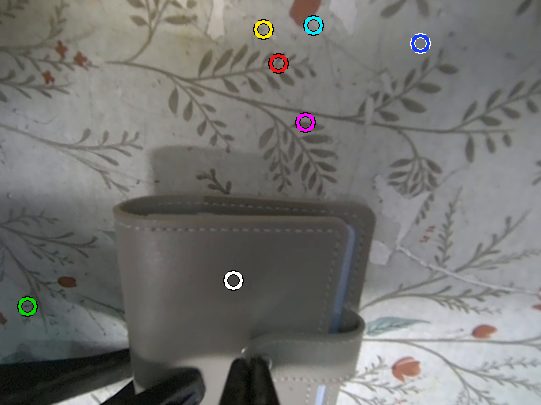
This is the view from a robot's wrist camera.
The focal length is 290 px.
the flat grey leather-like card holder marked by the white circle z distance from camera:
9 centimeters
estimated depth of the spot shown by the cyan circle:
9 centimeters
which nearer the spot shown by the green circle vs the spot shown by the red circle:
the spot shown by the red circle
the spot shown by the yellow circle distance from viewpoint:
9 centimeters
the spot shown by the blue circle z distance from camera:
9 centimeters
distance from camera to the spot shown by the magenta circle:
9 centimeters
